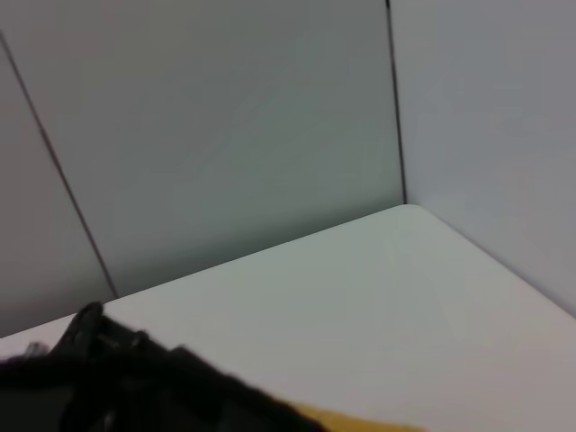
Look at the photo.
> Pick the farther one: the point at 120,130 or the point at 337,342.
The point at 120,130
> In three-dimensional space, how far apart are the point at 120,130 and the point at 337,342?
0.317 m
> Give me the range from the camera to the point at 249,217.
0.684 m
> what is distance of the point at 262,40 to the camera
0.588 m
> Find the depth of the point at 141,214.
0.636 m
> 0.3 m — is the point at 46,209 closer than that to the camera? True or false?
False
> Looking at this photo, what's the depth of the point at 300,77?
0.620 m
